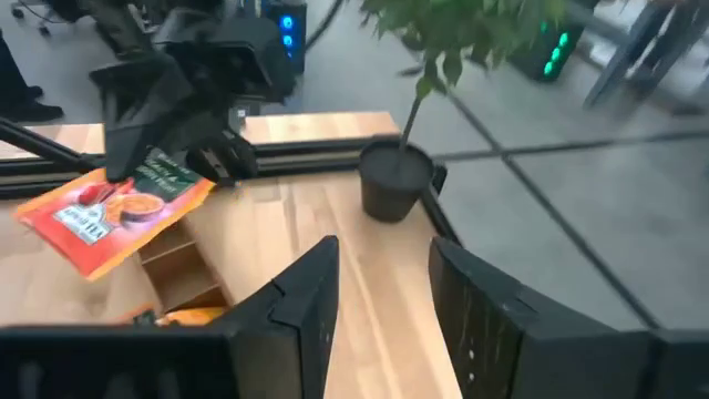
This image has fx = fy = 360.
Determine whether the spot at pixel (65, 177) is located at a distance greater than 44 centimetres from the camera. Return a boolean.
true
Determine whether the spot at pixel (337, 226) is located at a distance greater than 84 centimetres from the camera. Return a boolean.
false
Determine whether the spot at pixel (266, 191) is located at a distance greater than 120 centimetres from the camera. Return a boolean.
false
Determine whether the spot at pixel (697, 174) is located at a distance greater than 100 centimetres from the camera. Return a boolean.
true
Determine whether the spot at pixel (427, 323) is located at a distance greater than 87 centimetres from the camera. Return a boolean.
false
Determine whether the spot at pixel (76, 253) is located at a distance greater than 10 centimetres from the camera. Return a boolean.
true
